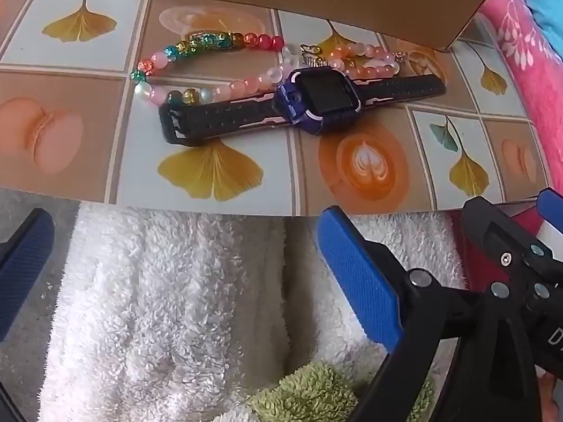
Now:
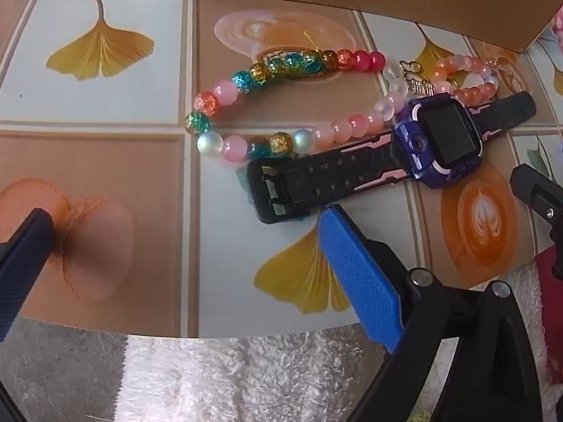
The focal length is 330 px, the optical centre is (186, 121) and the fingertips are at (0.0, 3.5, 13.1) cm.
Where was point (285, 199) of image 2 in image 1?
[185, 129]
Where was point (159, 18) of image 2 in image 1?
[123, 7]
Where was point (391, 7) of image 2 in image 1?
[301, 6]
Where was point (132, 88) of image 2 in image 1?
[97, 48]
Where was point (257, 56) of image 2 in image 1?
[186, 35]
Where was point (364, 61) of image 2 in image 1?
[265, 42]
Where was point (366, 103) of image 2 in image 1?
[260, 70]
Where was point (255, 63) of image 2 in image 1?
[182, 40]
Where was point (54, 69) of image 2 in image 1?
[47, 35]
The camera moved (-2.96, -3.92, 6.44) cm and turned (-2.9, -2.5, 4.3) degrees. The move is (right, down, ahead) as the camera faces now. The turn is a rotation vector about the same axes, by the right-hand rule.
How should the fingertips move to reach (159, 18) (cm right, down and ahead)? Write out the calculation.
In image 1: (123, 7)
Lens distortion: too large to triangulate
Estimated depth ≈ 16.4 cm
Right of the camera ≈ -1.4 cm
Down from the camera ≈ -5.3 cm
Offset = (right, down, depth) - fingertips = (-1.4, -5.3, 16.4) - (0.0, 3.5, 13.1) = (-1.4, -8.8, 3.3) cm
Between the fingers? no
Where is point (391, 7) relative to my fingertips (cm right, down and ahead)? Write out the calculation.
In image 1: (301, 6)
Lens distortion: too large to triangulate
Estimated depth ≈ 16.3 cm
Right of the camera ≈ 12.4 cm
Down from the camera ≈ -6.9 cm
Offset = (right, down, depth) - fingertips = (12.4, -6.9, 16.3) - (0.0, 3.5, 13.1) = (12.4, -10.4, 3.2) cm
Between the fingers? no
